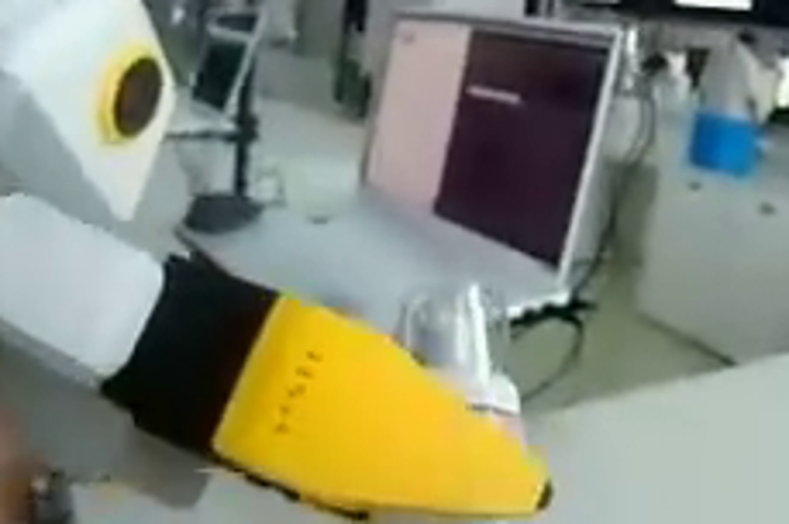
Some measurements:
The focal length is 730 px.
The range from the camera to the monitor @ (490,112) is 73 cm.
The span of the monitor @ (490,112) from edge to edge is 22 cm.
